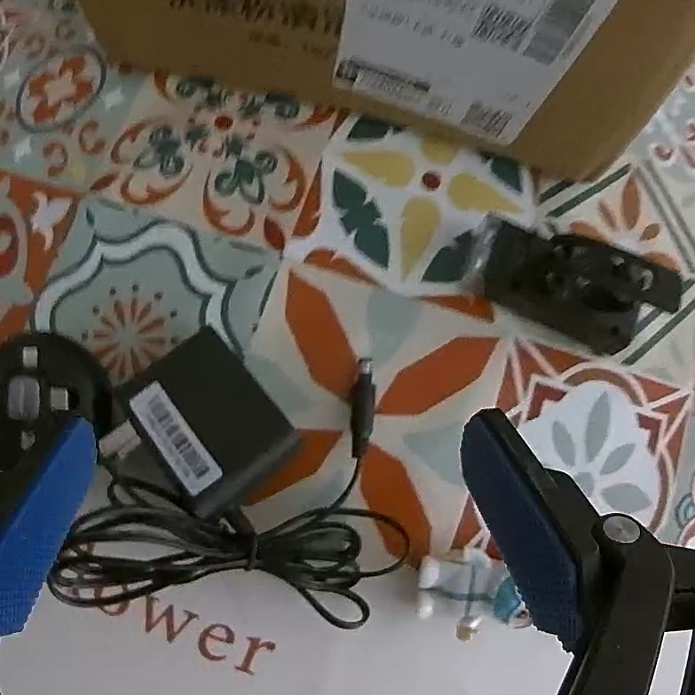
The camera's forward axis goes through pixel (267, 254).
What would the coordinates of the black adapter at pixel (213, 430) be in the camera's reference frame (x forward, y left, z up), in centimeters?
[16.3, 2.0, -4.9]
